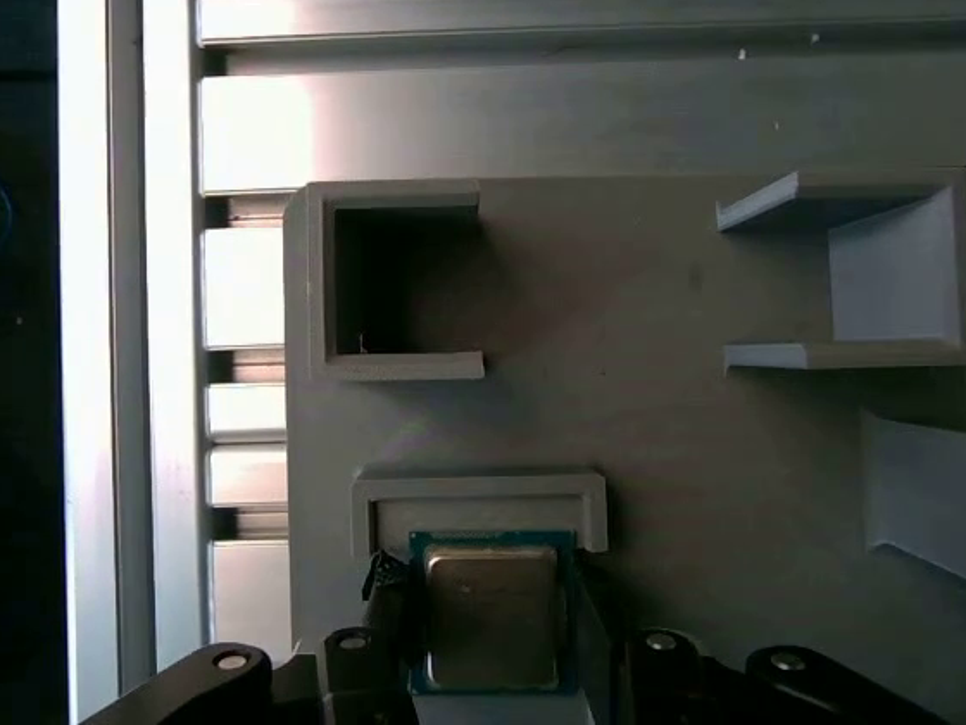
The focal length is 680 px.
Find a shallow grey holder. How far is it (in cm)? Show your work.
Pixel: (899, 268)
Edges: (841, 175), (848, 366)
Size in pixels = √((848 - 841)² + (366 - 175)²) = 191 px
Actual size ≈ 3.7 cm
Distance = focal length · actual size / size in pixels = 680 · 3.7 / 191 = 13.2 cm
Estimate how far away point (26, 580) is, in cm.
102.8
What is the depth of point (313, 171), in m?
0.176
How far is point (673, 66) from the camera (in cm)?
17.6
